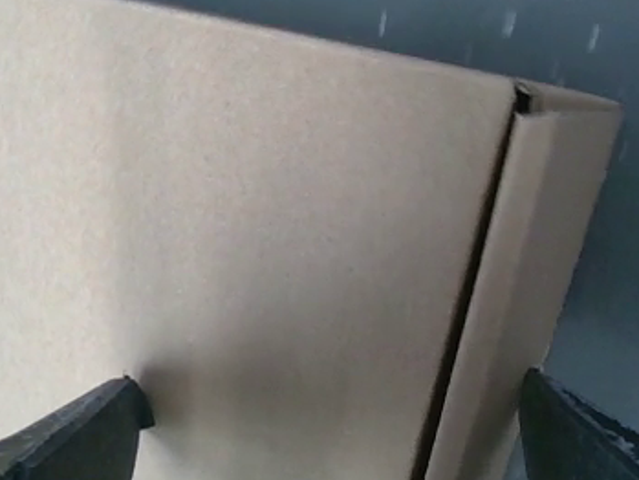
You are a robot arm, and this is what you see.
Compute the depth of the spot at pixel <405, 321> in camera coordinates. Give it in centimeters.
11.2 centimeters
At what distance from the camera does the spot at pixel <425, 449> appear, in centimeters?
11.4 centimeters
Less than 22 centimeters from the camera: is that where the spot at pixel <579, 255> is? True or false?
True
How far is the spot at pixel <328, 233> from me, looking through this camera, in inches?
4.6 inches
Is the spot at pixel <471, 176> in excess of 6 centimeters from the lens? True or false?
True
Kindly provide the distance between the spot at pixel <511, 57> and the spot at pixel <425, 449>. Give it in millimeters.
90 millimeters
